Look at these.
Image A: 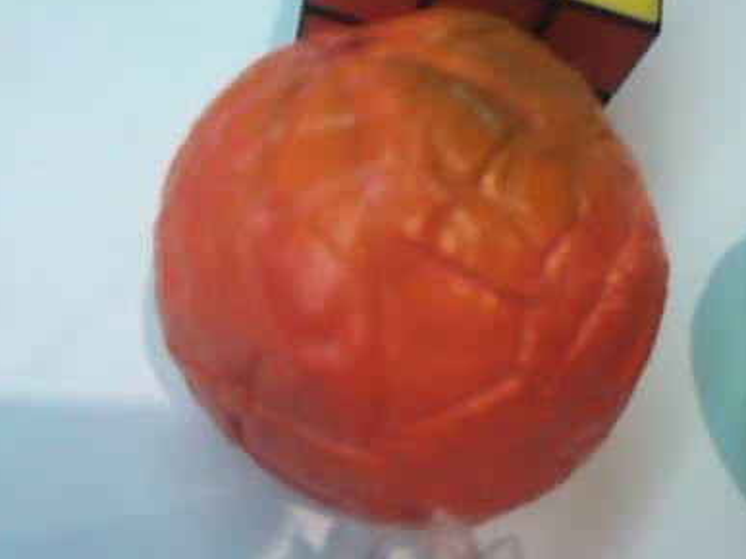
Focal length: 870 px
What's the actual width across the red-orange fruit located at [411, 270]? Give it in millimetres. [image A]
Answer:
66
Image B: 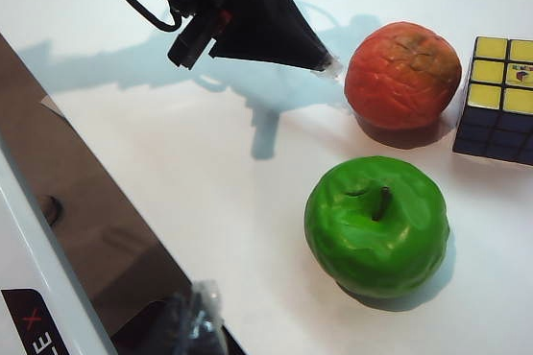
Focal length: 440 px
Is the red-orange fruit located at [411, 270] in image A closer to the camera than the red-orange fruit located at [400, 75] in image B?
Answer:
yes
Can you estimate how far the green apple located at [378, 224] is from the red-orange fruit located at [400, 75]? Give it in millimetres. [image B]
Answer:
97
